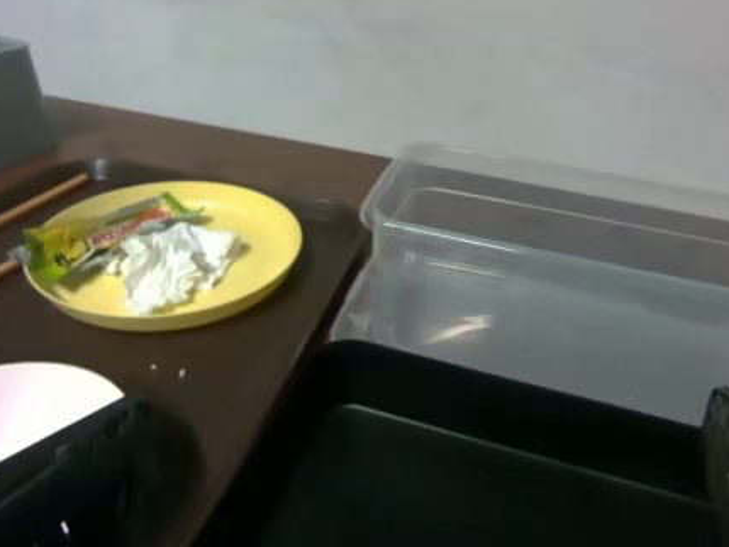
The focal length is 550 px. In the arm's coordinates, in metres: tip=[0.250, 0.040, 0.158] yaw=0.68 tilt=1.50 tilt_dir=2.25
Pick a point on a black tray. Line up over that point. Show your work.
Black tray: at (492, 463)
Where the gripper would land: below the picture
Offset right in the picture ~ 0.050 m
Offset up in the picture ~ 0.128 m
Picture right, in the arm's axes = (cos(yaw), sin(yaw)) = (cos(0.68), sin(0.68)) = (0.778, 0.629)
Picture up, in the arm's axes = (-sin(yaw), cos(yaw)) = (-0.629, 0.778)
Move = offset right * picture right + offset up * picture up = 0.050 * (0.778, 0.629) + 0.128 * (-0.629, 0.778) = (-0.042, 0.131) m
Goal = tip + move = (0.250, 0.040) + (-0.042, 0.131) = (0.208, 0.171) m
Distance to move = sqrt((-0.042)**2 + 0.131**2) = 0.138 m
Already lined up (within 0.02 m)? 0.138 >= 0.02, so no
